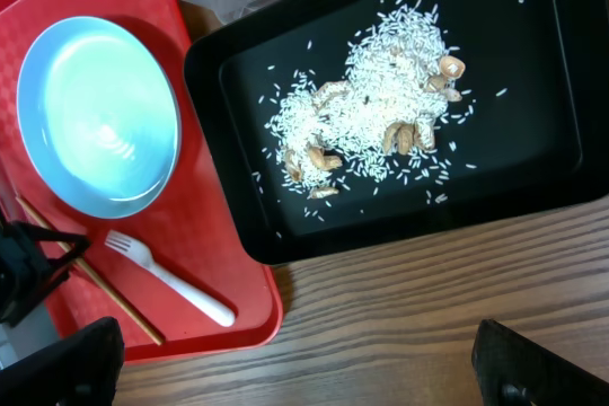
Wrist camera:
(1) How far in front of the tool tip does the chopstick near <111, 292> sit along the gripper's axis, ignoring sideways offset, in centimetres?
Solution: 25.7 cm
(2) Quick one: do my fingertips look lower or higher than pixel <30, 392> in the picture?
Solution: higher
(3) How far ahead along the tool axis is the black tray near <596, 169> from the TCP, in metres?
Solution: 0.161 m
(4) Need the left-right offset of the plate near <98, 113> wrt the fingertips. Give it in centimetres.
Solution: left by 19.7 cm
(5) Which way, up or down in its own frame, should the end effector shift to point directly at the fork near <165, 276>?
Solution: down
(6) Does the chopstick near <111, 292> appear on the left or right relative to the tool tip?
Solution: left
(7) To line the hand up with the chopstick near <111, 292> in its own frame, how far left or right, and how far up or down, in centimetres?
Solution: left by 21.2 cm, then down by 19.2 cm
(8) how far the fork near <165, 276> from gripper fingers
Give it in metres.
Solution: 0.317 m
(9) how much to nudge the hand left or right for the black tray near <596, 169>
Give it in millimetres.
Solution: right by 200 mm
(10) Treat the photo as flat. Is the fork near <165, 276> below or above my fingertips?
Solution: above
